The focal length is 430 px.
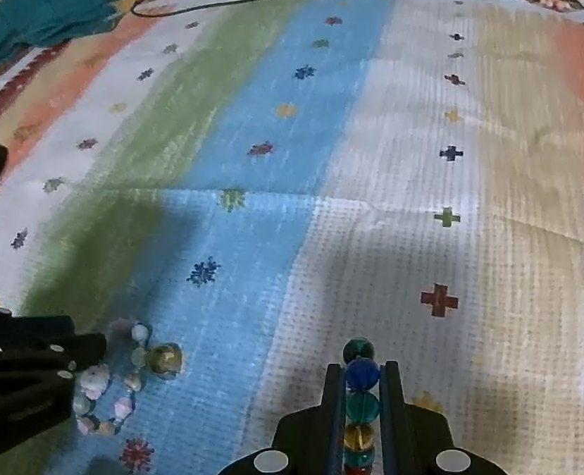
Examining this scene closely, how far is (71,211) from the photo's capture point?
0.32 meters

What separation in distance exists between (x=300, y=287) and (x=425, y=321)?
72 mm

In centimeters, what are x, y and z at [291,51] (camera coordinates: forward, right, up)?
(42.6, -0.7, 19.5)

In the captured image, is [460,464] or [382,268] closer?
[460,464]

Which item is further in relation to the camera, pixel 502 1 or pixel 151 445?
pixel 502 1

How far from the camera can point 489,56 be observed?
0.38 metres

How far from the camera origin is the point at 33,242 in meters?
0.31

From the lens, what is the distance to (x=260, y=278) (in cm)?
25.2

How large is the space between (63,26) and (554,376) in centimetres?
83.7

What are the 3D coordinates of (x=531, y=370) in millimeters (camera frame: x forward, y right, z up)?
(185, 118, -66)

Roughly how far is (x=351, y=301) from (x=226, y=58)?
0.33 metres

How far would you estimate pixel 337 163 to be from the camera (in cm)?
30.2

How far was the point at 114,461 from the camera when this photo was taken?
0.646ft

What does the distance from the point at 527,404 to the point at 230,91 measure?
1.163 ft

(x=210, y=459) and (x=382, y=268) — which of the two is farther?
(x=382, y=268)

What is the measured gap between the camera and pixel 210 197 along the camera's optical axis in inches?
11.99

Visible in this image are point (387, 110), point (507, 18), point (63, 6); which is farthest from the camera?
point (63, 6)

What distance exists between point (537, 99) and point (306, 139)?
208mm

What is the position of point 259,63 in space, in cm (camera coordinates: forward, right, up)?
(42.0, -3.8, 17.8)

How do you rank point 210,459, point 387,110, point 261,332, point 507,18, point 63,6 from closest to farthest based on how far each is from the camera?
1. point 210,459
2. point 261,332
3. point 387,110
4. point 507,18
5. point 63,6

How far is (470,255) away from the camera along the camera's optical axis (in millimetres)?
233

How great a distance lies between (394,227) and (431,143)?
0.281ft

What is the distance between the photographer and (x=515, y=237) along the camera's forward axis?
233 mm
